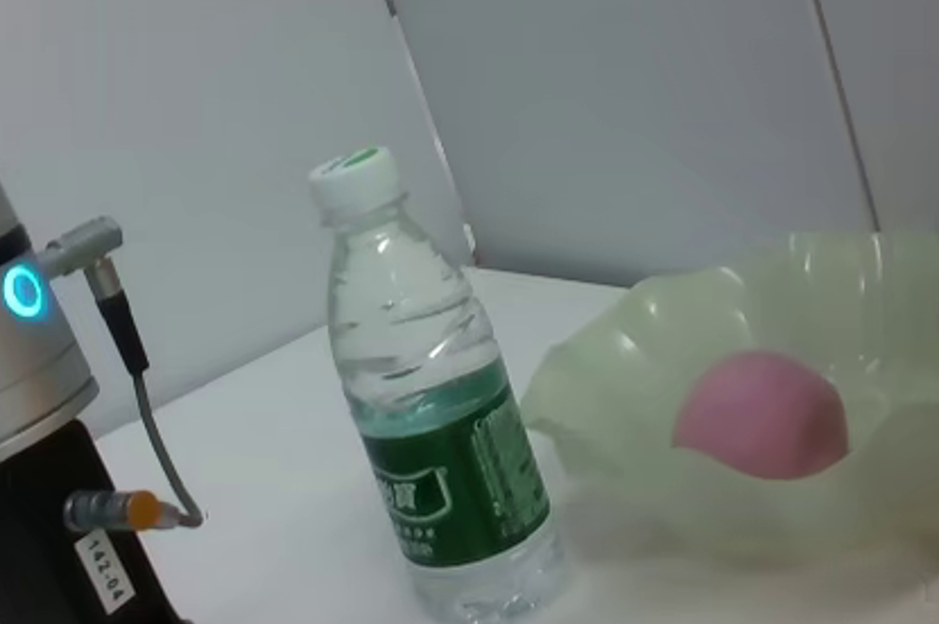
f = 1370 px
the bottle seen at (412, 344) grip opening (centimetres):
6
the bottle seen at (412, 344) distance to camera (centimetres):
48
